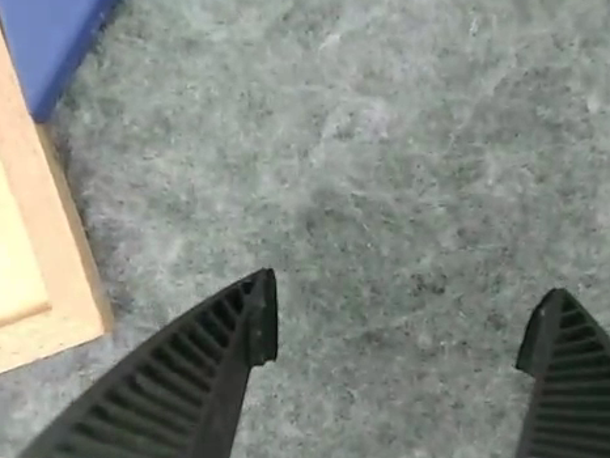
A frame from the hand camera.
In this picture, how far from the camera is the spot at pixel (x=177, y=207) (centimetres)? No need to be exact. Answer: 15 centimetres.
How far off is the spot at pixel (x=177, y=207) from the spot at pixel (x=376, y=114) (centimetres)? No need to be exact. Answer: 6 centimetres.
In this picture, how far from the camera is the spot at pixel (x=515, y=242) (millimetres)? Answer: 159 millimetres.
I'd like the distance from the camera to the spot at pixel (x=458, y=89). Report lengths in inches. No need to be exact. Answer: 6 inches.
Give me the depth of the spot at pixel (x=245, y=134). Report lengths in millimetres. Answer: 153 millimetres.
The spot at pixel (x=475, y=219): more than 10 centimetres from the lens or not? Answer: Yep.
